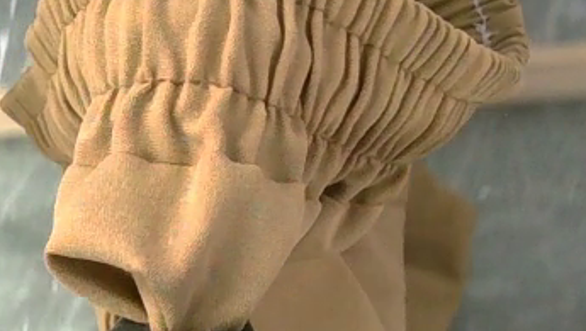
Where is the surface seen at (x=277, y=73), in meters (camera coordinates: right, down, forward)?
(-0.003, -0.015, 0.120)

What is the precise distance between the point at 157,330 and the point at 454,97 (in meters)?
0.076

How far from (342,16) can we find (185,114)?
3.2 cm

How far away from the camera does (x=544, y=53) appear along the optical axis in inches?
17.72

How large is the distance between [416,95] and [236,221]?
0.150 ft

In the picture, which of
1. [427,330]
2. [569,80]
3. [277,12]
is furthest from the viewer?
[569,80]

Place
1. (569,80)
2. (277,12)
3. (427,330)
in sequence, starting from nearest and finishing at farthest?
(277,12) → (427,330) → (569,80)

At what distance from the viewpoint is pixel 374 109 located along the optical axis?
0.440 feet

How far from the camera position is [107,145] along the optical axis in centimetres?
11.7

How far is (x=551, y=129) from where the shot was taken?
47.0 cm

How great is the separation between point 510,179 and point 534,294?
71 millimetres

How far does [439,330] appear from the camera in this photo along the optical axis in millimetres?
417

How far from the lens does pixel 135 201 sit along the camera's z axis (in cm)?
11.0

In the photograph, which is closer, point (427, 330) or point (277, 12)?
point (277, 12)

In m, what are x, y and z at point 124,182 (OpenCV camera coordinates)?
(-0.026, 0.003, 0.111)

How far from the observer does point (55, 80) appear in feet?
0.456

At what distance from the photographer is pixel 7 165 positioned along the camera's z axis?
49.1 centimetres

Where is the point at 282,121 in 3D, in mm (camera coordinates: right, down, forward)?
(-2, -7, 122)

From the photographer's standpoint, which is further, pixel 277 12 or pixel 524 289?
pixel 524 289

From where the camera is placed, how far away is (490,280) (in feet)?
1.439

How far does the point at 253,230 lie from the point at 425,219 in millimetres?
331
